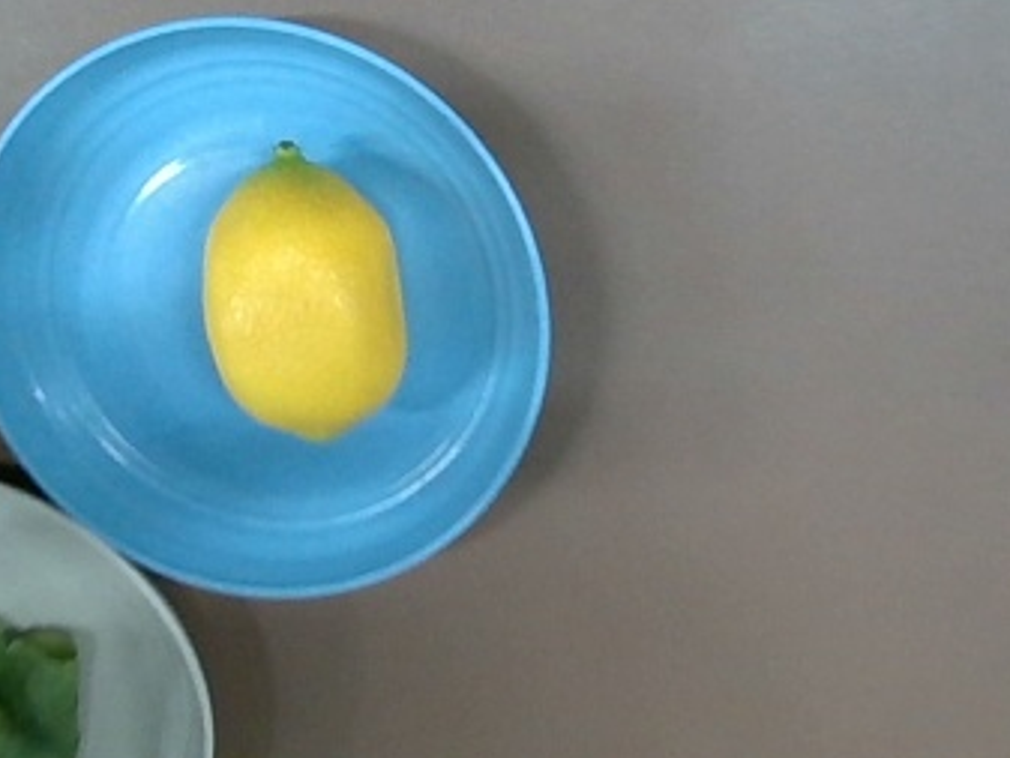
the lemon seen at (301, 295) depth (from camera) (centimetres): 34.2
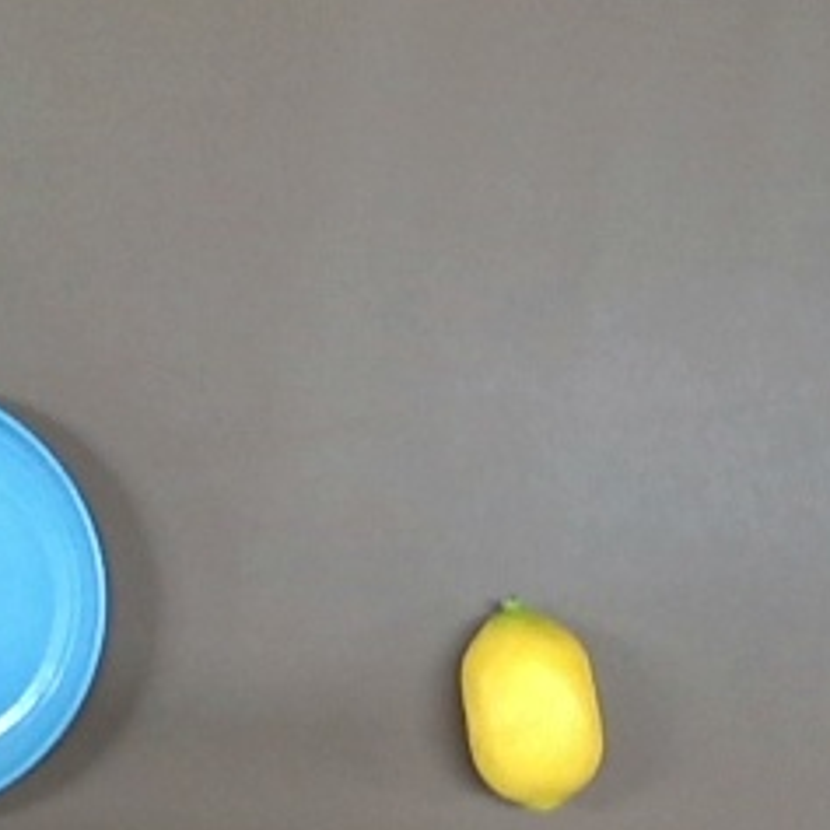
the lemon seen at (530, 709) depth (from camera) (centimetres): 57.1
